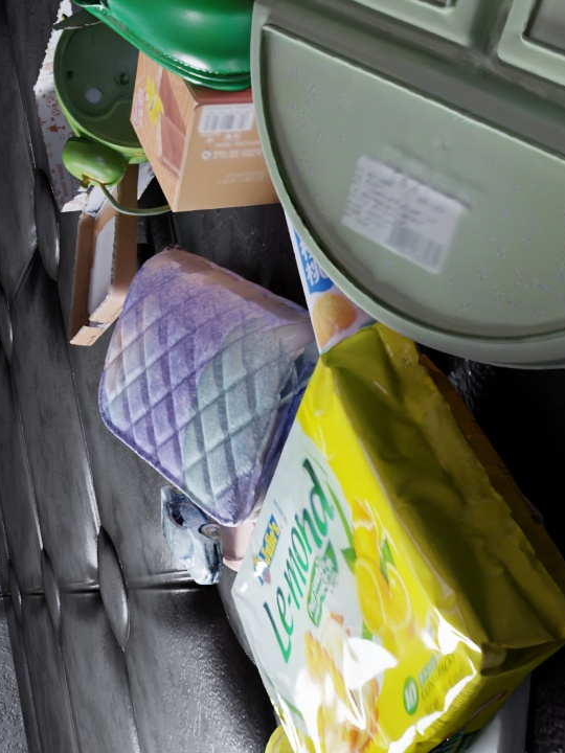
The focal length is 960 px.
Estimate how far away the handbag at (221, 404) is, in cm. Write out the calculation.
Endpoints: (240, 275), (164, 477)
True span ≈ 13.8 cm
Span in the image = √((240 - 164)² + (477 - 275)²) = 216 px
Depth = focal length · true span / span in the image = 960 · 13.8 / 216 = 61.3 cm
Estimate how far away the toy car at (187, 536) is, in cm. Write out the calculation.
Endpoints: (160, 496), (221, 570)
True span ≈ 7.7 cm
Span in the image = √((221 - 160)² + (570 - 496)²) = 96 px
Depth = focal length · true span / span in the image = 960 · 7.7 / 96 = 77.0 cm
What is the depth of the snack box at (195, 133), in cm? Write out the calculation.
Endpoints: (172, 73), (172, 211)
True span ≈ 8.2 cm
Span in the image = 211 - 73 = 138 px
Depth = focal length · true span / span in the image = 960 · 8.2 / 138 = 57.0 cm
